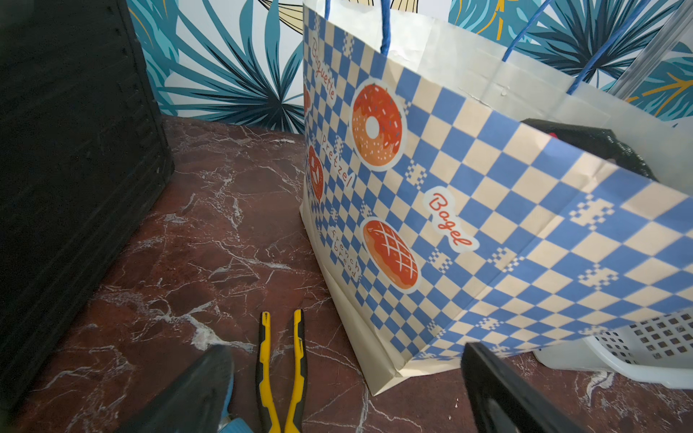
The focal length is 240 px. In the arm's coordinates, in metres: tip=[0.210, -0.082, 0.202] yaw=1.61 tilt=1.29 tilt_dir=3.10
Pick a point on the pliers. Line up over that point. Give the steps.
Pliers: at (265, 403)
Going straight down, the gripper lands at: (293, 431)
Gap right in the image ≈ -0.029 m
Gap up in the image ≈ 0.016 m
Image right, in the arm's axes = (cos(yaw), sin(yaw)) = (cos(1.61), sin(1.61)) = (-0.039, 0.999)
Image up, in the arm's axes = (-sin(yaw), cos(yaw)) = (-0.999, -0.039)
Move = gap right * image right + gap up * image up = -0.029 * (-0.039, 0.999) + 0.016 * (-0.999, -0.039) = (-0.015, -0.030) m
Target = tip + move = (0.210, -0.082) + (-0.015, -0.030) = (0.195, -0.112) m
Length of the move = sqrt((-0.015)^2 + (-0.030)^2) = 0.034 m
Lined up already (within 0.02 m)? 0.034 >= 0.02, so no
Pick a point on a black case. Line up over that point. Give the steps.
Black case: at (87, 163)
Going straight down, the gripper lands at: (293, 431)
Gap right in the image ≈ -0.236 m
Gap up in the image ≈ 0.169 m
Image right, in the arm's axes = (cos(yaw), sin(yaw)) = (cos(1.61), sin(1.61)) = (-0.039, 0.999)
Image up, in the arm's axes = (-sin(yaw), cos(yaw)) = (-0.999, -0.039)
Move = gap right * image right + gap up * image up = -0.236 * (-0.039, 0.999) + 0.169 * (-0.999, -0.039) = (-0.160, -0.242) m
Target = tip + move = (0.210, -0.082) + (-0.160, -0.242) = (0.050, -0.324) m
Length of the move = sqrt((-0.160)^2 + (-0.242)^2) = 0.290 m
Lined up already (within 0.02 m)? 0.290 >= 0.02, so no
